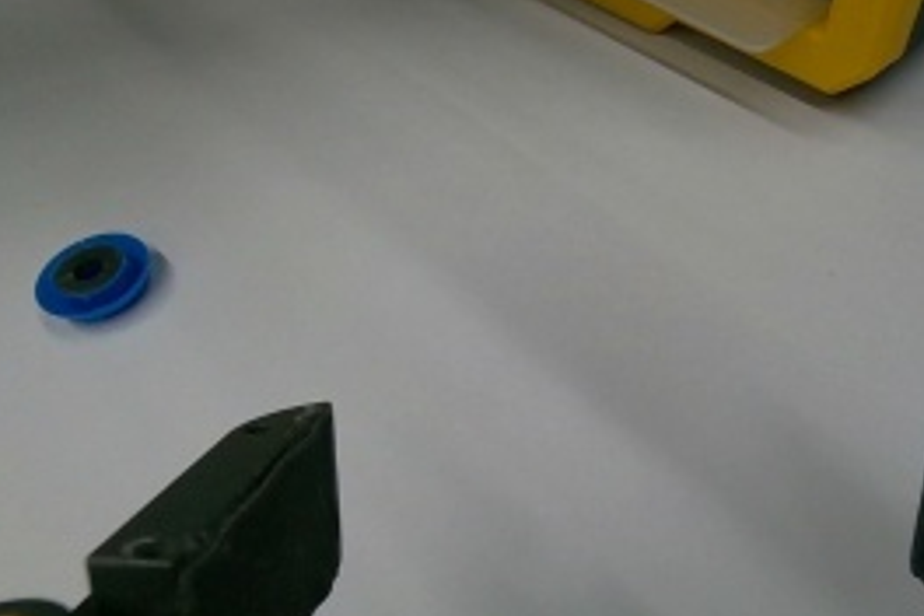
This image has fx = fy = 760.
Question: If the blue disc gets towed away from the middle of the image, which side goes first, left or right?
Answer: left

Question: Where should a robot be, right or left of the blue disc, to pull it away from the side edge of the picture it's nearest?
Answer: right

